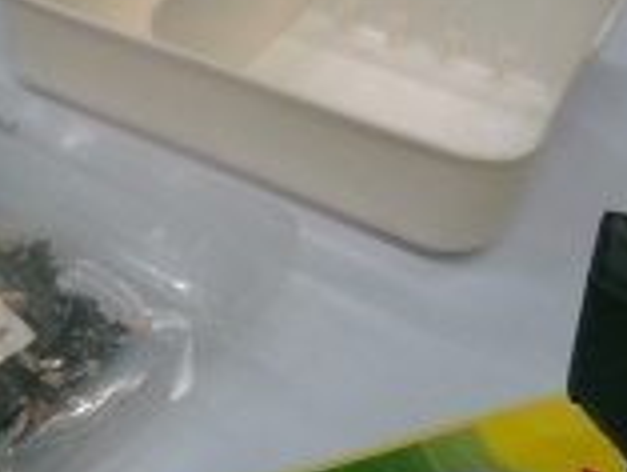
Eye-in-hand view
Find the distance between pixel (577,414) and the camera.

About 0.254 m.

Need depth of the tray at (437,198) from the camera.

About 0.289 m.

Check if pixel (41,82) is closer to camera than pixel (217,374). Answer yes or no.

No.

Need to know how much deeper pixel (313,122) is than pixel (417,438).

About 0.049 m.

From where the camera stands, is pixel (157,342) or pixel (349,82) closer?

Pixel (157,342).

How far is the tray at (437,198) from pixel (41,82)?

About 0.171 m.

In three-dimensional space, how far apart are pixel (577,414) and pixel (349,82)?

About 0.187 m.

